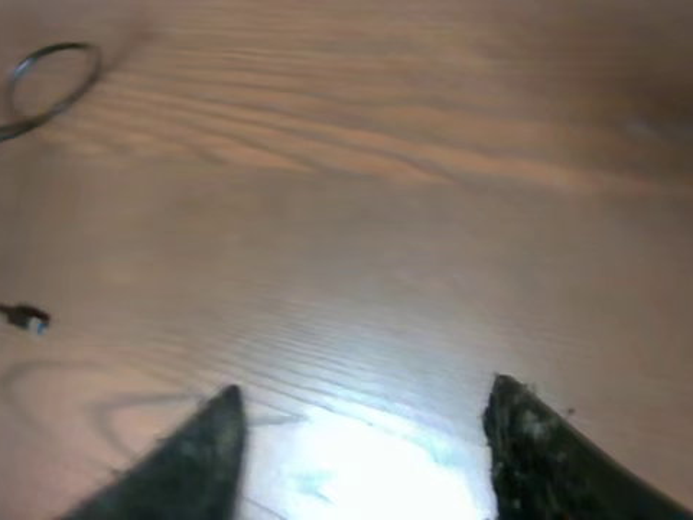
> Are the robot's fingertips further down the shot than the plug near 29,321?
Yes.
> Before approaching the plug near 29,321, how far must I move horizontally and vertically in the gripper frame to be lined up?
294 mm to the left; 152 mm down.
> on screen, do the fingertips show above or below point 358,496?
Above.
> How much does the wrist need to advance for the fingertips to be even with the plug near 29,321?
Approximately 279 mm.
